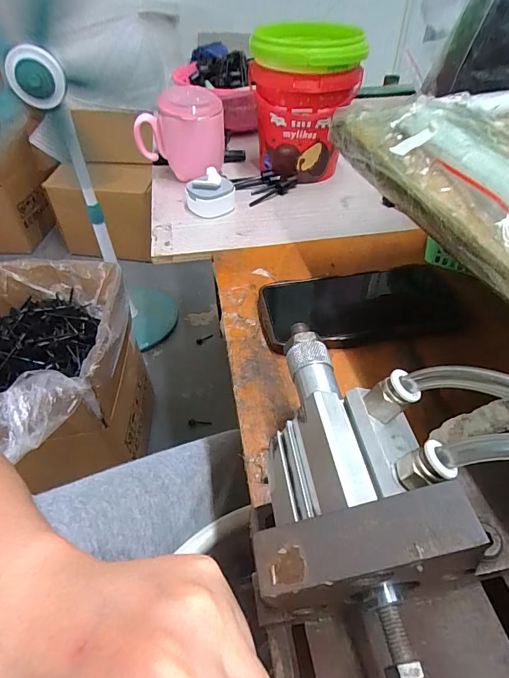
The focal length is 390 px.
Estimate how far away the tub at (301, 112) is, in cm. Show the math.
Opposite edges: (308, 21), (308, 183)
True size ≈ 21.3 cm
Size in the image = 183 − 21 = 162 px
Distance = focal length × true size ÷ size in the image = 390 × 21.3 ÷ 162 = 51.3 cm
